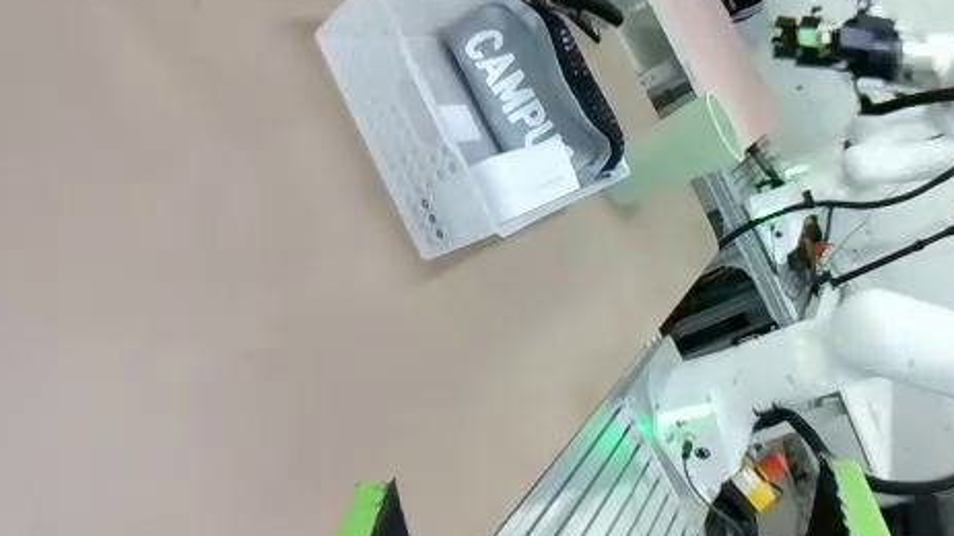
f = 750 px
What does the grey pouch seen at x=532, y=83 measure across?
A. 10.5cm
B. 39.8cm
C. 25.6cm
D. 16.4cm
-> A
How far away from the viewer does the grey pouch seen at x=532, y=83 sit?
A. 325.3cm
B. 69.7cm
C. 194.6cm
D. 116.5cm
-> B
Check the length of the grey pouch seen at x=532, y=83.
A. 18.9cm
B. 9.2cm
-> A
